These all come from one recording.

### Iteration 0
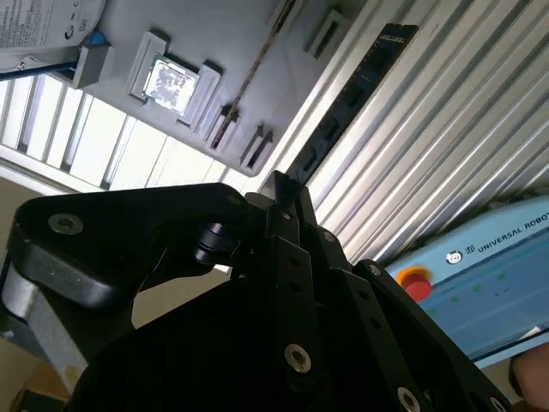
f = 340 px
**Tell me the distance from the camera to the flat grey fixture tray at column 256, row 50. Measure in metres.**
About 0.273 metres


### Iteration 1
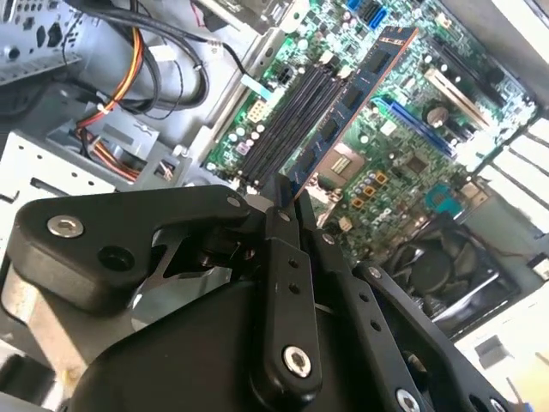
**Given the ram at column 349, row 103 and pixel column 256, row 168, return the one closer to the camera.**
The ram at column 349, row 103

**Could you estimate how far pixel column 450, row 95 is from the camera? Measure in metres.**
About 0.309 metres

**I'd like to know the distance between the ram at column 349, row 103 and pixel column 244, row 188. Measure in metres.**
About 0.231 metres


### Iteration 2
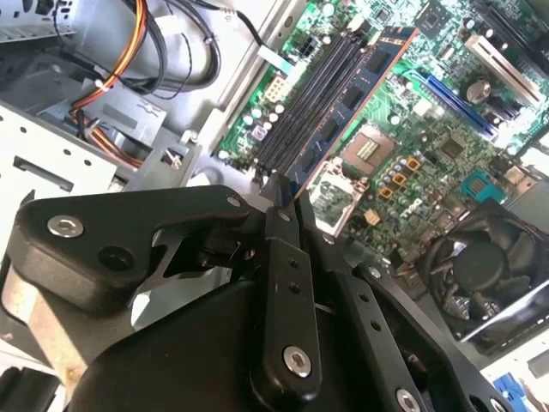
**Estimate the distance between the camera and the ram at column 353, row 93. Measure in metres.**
About 0.140 metres

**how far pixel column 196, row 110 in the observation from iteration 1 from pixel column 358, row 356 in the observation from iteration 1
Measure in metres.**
About 0.315 metres

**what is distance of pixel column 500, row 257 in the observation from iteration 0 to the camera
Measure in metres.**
About 0.354 metres


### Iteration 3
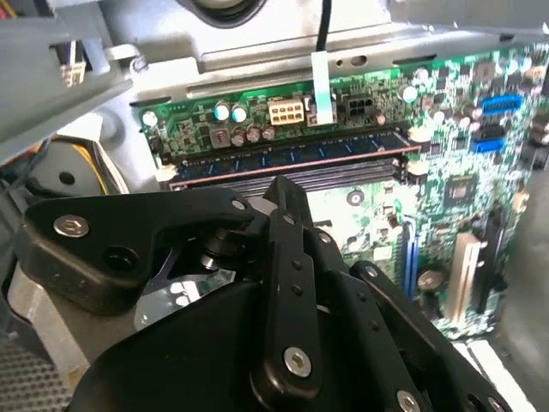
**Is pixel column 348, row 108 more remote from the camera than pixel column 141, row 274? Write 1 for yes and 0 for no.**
1

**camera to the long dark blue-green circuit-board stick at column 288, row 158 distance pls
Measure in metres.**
About 0.187 metres

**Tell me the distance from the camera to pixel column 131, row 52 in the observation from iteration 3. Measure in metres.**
About 0.171 metres


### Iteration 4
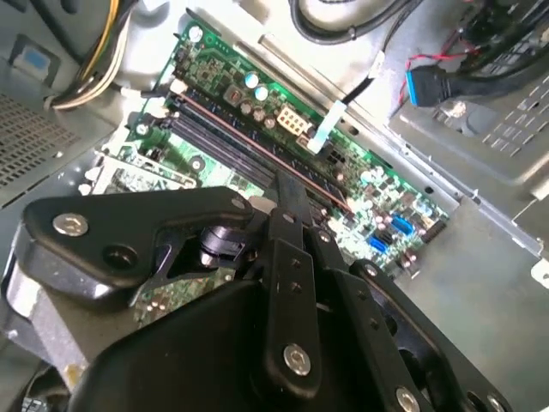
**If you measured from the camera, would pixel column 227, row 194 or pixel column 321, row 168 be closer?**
Pixel column 227, row 194

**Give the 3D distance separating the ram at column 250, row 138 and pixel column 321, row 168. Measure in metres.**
About 0.068 metres

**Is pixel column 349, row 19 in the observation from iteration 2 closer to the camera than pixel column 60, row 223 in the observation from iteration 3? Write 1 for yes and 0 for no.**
0

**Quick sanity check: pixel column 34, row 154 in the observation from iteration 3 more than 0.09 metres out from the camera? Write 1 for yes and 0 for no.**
1

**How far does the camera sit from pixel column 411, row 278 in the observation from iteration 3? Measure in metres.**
About 0.261 metres

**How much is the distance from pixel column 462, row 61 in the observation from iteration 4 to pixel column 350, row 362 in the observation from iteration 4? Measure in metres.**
About 0.192 metres

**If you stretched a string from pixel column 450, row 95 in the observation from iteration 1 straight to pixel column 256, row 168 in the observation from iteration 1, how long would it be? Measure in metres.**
About 0.197 metres

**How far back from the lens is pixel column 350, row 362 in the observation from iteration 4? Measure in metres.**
About 0.074 metres

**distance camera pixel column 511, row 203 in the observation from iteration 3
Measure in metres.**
About 0.237 metres

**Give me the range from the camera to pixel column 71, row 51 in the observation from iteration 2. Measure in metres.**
About 0.258 metres

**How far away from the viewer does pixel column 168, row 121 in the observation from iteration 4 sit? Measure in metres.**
About 0.221 metres

